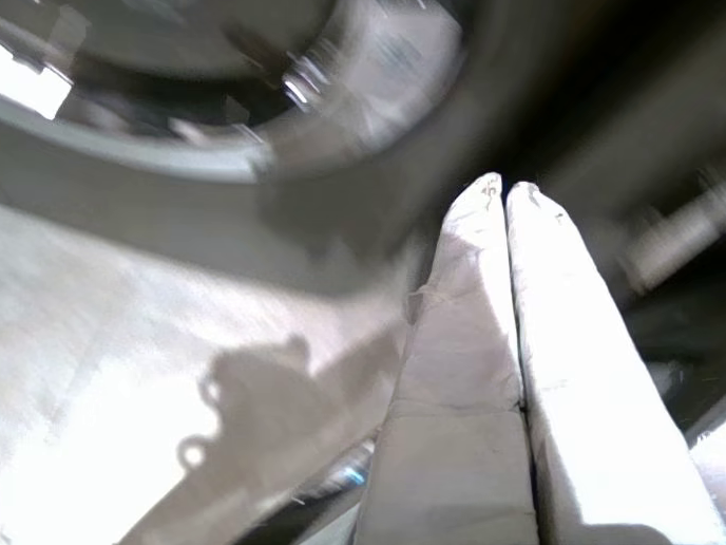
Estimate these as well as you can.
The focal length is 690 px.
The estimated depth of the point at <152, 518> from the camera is 85.1 centimetres.
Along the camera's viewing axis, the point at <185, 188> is 70.6 centimetres out.
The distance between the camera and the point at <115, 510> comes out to 84.7 centimetres.
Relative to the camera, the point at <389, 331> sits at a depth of 96.2 centimetres.
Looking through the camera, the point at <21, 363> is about 87.1 centimetres away.
